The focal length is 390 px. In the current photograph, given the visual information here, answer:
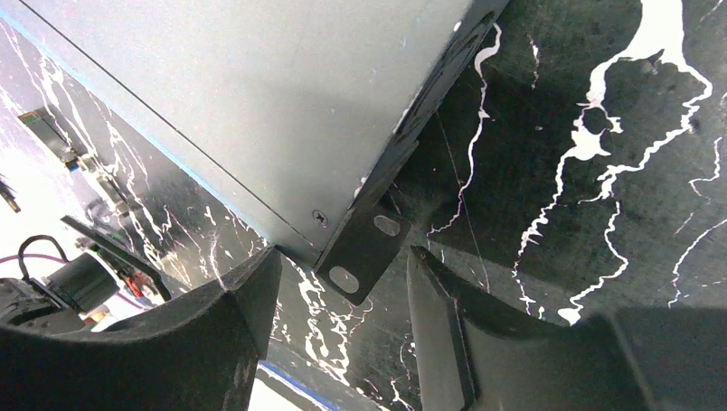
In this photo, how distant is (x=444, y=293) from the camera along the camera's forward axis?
9.4 centimetres

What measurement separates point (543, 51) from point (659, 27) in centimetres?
2.4

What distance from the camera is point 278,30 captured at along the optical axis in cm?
8.3

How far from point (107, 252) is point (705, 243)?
1.738 feet

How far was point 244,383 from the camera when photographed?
10.0 cm

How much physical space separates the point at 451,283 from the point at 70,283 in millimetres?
486

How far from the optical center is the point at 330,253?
12.7 cm

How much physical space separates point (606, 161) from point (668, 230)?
1.04 inches

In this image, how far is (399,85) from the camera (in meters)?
0.075

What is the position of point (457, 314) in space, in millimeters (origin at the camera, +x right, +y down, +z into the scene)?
(19, 22, 80)

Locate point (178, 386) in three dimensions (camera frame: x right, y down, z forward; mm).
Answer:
(-31, 30, 64)

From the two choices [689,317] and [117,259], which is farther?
[117,259]

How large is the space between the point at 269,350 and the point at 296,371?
0.100 feet

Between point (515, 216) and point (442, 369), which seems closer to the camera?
point (442, 369)

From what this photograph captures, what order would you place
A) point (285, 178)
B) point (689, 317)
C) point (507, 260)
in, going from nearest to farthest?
1. point (689, 317)
2. point (285, 178)
3. point (507, 260)

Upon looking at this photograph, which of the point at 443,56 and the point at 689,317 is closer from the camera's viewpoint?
the point at 689,317

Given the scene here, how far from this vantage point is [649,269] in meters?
0.116

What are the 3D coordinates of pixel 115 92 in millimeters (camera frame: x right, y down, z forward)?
(-89, -41, 140)

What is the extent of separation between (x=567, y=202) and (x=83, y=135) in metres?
0.338

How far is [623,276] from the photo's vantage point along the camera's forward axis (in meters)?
0.123

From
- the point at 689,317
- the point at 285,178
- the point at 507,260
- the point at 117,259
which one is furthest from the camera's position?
the point at 117,259

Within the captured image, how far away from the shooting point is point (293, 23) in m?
0.080

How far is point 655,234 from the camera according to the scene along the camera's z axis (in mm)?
110
